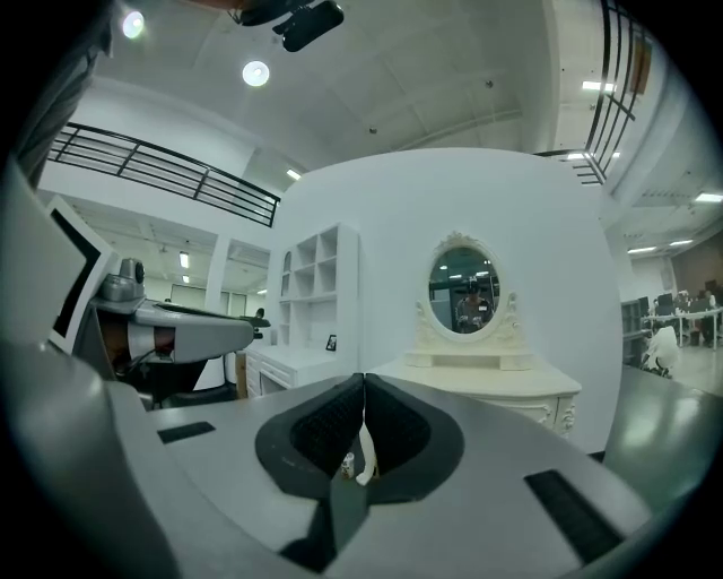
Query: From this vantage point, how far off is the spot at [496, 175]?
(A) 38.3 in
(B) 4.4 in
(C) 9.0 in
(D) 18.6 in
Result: (A)
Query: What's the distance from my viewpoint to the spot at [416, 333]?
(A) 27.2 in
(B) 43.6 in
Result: (B)
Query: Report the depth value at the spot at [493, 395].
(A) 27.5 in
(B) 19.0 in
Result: (B)
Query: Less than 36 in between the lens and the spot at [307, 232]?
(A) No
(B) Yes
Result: (A)
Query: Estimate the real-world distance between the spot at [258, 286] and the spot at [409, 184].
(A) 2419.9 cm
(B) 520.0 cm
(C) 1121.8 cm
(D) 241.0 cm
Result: (B)
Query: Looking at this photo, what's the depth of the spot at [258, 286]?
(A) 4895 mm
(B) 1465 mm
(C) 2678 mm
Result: (A)
